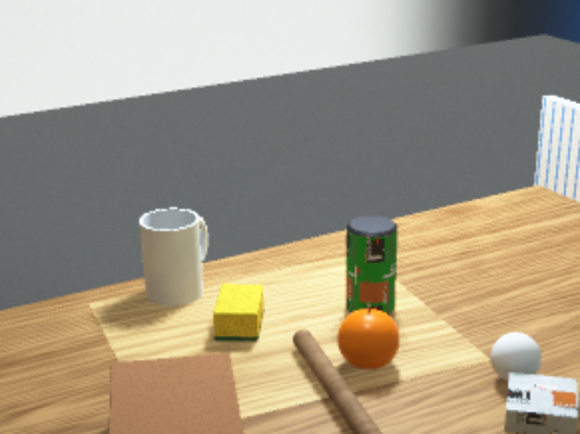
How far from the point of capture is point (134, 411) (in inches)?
39.23

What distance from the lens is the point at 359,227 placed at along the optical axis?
4.260ft

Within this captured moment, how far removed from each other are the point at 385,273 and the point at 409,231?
0.307m

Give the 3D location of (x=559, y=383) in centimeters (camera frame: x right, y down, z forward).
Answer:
(29.8, 18.5, 111.9)

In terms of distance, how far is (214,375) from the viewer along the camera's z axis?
1.059m

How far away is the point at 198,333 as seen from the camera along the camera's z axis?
4.255ft

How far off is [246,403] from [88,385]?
0.629 ft

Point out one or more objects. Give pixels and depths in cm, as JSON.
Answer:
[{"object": "box", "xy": [543, 405], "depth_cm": 107.8}, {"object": "ball", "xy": [515, 355], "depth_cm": 114.3}]

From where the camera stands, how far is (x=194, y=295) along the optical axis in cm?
138.0

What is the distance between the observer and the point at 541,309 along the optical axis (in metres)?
1.346

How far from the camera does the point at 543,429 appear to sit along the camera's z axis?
1.069 meters

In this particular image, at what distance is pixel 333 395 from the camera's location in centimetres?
111.8

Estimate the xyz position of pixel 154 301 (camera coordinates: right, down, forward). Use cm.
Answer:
(-18.5, 11.5, 137.7)
